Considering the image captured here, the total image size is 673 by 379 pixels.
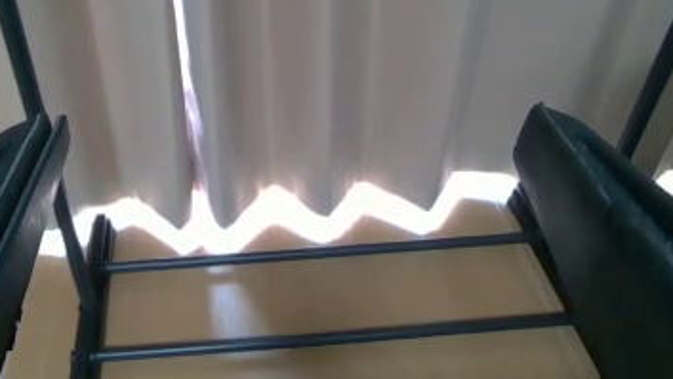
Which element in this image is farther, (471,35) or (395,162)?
(395,162)

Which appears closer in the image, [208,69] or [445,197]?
[208,69]

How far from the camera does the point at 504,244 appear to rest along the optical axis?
113.8cm

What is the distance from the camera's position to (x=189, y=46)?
850mm

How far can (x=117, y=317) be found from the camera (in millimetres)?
971

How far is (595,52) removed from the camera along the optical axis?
3.306 feet

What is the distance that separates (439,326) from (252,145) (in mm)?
403

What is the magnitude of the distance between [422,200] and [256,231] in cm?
29.6

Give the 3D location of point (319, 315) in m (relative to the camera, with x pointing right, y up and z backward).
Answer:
(-0.032, -0.195, -1.002)

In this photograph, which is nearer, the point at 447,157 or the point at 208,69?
the point at 208,69

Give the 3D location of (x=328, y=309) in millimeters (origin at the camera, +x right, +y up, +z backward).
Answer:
(-17, -187, -1013)

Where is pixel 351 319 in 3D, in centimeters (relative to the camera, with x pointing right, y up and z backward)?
(1.8, -20.0, -100.4)

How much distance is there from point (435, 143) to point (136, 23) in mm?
508

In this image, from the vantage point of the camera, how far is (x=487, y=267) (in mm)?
1097

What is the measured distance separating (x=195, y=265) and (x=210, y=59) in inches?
14.49

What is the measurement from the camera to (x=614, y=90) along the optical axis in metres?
1.072

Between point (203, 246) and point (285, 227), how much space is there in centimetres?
14.9

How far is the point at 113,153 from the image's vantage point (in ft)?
3.312

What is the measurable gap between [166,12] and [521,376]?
28.01 inches

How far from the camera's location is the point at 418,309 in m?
1.027

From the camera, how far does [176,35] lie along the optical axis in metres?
0.836
